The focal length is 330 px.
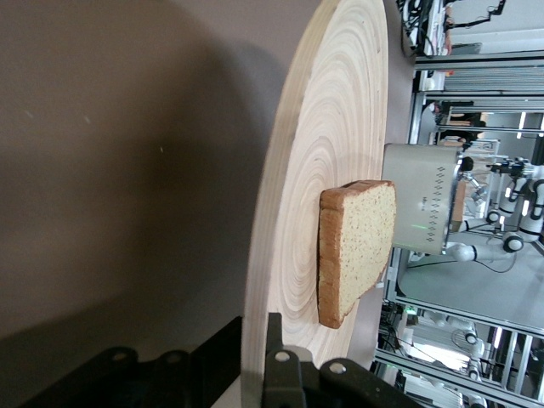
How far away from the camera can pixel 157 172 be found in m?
0.194

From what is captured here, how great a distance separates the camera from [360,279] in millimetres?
290

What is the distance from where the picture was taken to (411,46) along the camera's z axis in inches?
40.06

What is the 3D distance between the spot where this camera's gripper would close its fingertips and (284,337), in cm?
3.3

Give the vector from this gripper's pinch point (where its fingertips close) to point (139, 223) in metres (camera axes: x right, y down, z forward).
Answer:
(-0.067, -0.053, 0.024)

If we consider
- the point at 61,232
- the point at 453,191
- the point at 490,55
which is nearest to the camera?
the point at 61,232

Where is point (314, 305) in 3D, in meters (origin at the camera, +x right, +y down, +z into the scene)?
(0.031, 0.074, 0.250)

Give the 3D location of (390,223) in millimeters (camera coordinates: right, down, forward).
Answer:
(117, 16, 332)

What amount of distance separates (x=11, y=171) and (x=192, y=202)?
0.108 m

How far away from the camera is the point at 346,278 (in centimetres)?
25.8

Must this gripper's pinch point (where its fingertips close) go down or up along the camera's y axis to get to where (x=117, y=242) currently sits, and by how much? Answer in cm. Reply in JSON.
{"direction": "up", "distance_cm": 4.3}

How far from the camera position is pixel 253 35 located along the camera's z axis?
0.854 feet

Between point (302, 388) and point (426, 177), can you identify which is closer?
point (302, 388)

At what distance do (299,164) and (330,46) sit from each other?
0.216 feet

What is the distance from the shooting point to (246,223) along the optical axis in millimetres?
293

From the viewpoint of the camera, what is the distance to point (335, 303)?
252 millimetres

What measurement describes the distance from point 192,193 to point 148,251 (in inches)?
1.94

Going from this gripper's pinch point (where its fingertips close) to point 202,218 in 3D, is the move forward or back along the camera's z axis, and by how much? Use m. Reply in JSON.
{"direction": "forward", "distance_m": 0.074}

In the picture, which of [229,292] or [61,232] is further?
[229,292]

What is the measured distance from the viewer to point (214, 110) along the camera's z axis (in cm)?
23.2

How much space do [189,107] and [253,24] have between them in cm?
10.1

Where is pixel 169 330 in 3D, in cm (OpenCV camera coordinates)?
(-7.1, 8.3, 22.3)

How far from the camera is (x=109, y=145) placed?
0.164 meters

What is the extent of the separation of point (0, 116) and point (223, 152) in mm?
142

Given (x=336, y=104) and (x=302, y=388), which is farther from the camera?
(x=336, y=104)

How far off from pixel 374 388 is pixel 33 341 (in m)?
0.144

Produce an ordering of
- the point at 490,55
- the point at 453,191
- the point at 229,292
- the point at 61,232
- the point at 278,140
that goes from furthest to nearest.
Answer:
the point at 490,55 > the point at 453,191 > the point at 229,292 > the point at 61,232 > the point at 278,140
